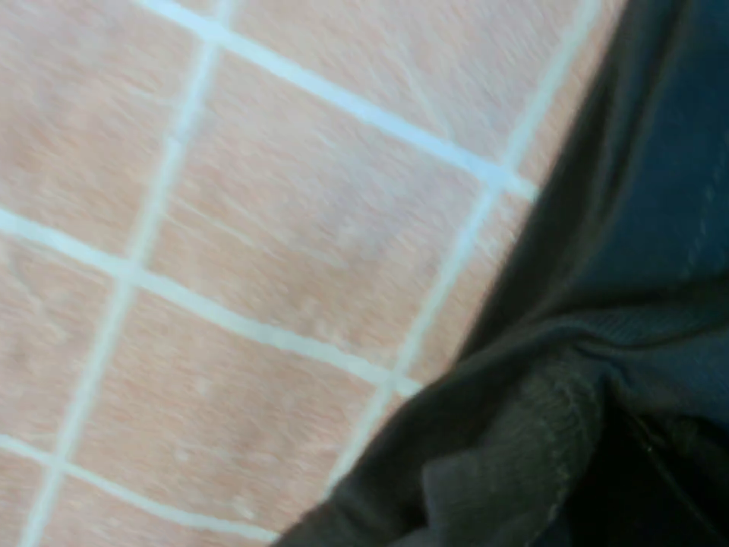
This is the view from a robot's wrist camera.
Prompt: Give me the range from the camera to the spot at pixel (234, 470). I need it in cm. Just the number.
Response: 12.4

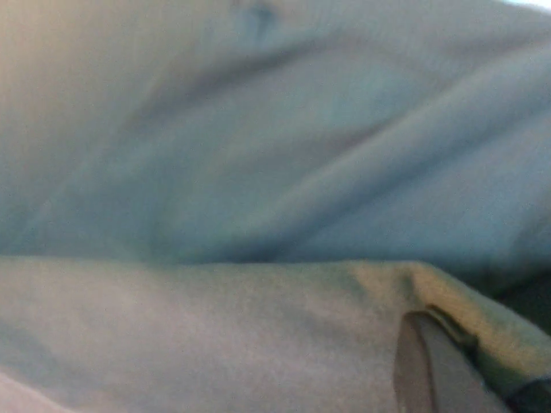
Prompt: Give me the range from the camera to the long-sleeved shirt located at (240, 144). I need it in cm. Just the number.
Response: 23.0

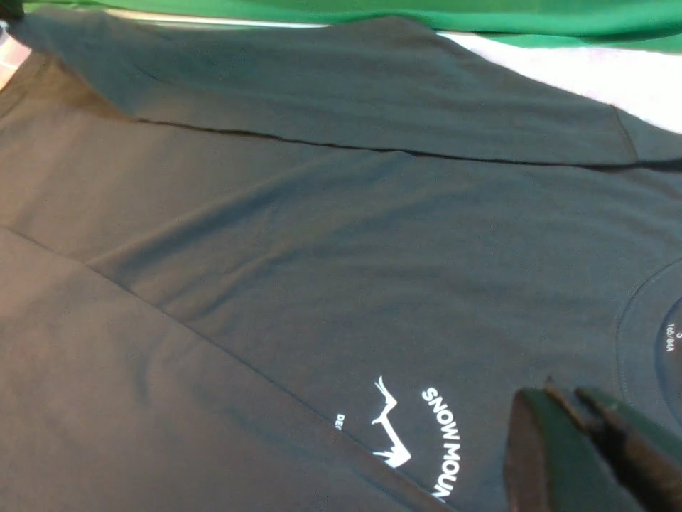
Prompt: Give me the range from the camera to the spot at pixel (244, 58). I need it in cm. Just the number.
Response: 63.8

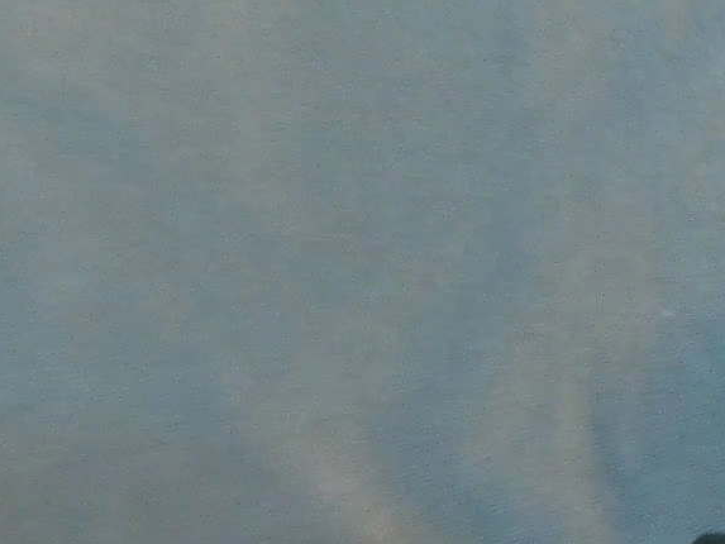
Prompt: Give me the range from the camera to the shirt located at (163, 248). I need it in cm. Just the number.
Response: 19.4

